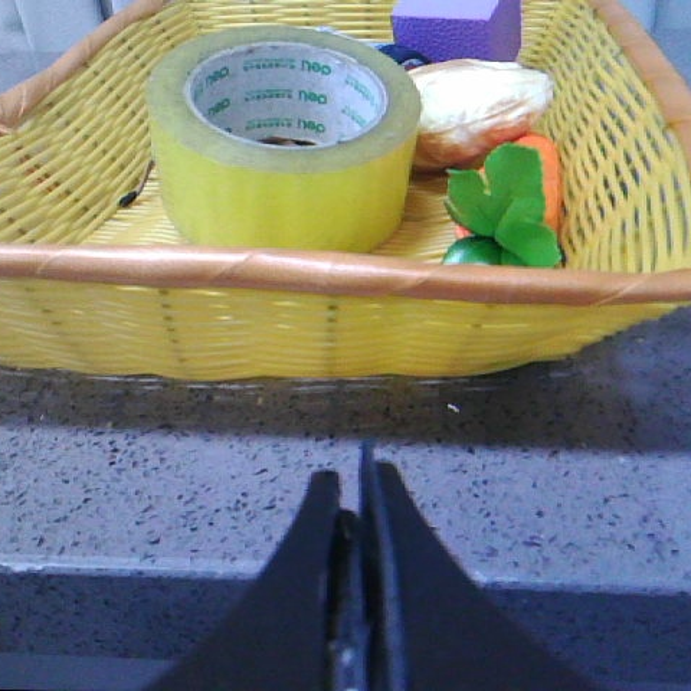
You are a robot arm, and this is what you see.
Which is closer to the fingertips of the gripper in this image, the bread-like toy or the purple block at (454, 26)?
The bread-like toy

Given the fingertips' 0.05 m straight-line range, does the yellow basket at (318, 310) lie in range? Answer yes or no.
No

